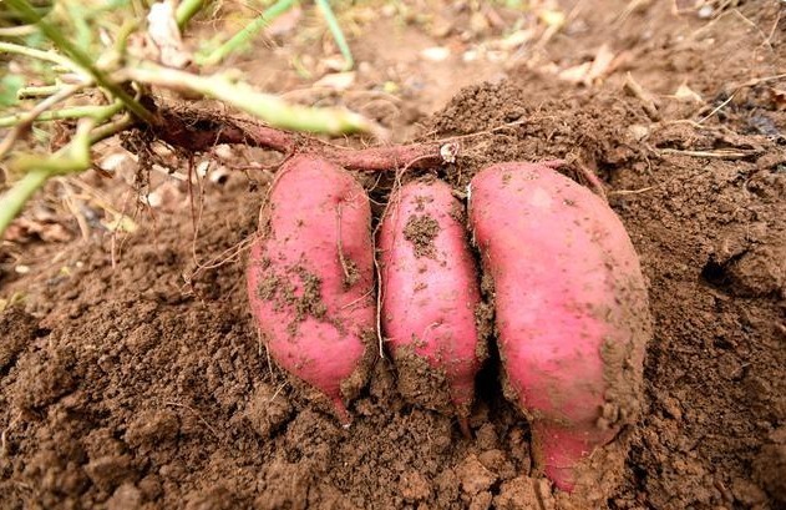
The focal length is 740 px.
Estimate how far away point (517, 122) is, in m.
0.465
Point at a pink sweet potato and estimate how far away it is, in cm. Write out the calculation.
Location: (562, 308)
Edge pixels: (530, 163), (582, 473)
Apparent size = √((582 − 530)² + (473 − 163)²) = 314 px
True size ≈ 16.1 cm
Distance from the camera = focal length × true size ÷ apparent size = 740 × 16.1 ÷ 314 = 37.9 cm
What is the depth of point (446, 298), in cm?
40.3
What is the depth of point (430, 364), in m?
0.403
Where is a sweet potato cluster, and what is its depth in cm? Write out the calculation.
Location: (442, 298)
Edge pixels: (255, 246), (644, 347)
Apparent size = √((644 − 255)² + (347 − 246)²) = 402 px
True size ≈ 22.0 cm
Distance from the camera = focal length × true size ÷ apparent size = 740 × 22.0 ÷ 402 = 40.5 cm
